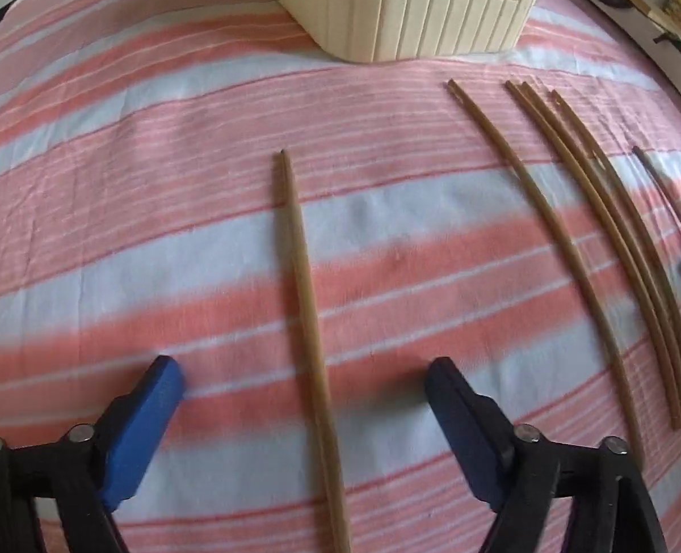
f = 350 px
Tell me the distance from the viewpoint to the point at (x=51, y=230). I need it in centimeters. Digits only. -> 12.0
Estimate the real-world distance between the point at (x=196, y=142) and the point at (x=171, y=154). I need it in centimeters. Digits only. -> 1.3
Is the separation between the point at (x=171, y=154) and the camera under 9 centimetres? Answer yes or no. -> no
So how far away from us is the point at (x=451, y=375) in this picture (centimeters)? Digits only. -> 10.0
